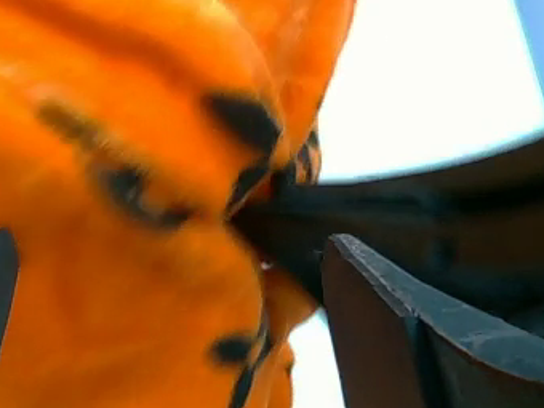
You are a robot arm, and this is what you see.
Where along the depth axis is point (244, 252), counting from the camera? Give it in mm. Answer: Point (244, 252) sits about 201mm away.
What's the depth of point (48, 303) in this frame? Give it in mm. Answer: It's roughly 160mm from the lens.
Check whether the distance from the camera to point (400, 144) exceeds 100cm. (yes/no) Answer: No
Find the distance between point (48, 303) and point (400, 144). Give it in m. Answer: They're about 0.367m apart.
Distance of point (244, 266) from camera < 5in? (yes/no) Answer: No
